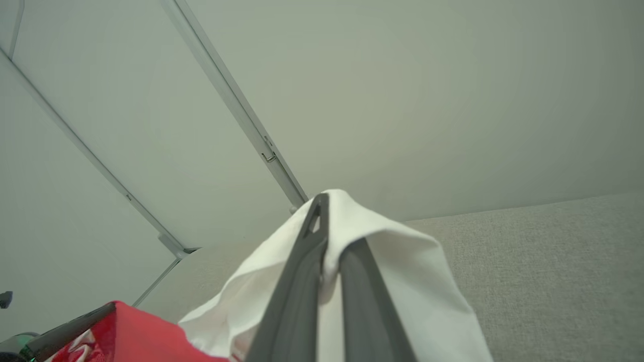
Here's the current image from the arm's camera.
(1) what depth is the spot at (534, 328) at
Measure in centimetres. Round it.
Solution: Approximately 18 centimetres.
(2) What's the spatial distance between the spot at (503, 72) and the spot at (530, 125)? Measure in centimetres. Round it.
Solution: Around 9 centimetres.
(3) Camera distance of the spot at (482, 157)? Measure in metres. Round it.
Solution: Close to 0.42 metres.
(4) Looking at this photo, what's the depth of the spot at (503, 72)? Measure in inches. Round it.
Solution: Roughly 14 inches from the viewpoint.
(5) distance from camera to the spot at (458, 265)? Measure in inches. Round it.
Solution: Depth: 10 inches.
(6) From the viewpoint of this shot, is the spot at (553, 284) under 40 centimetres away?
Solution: Yes
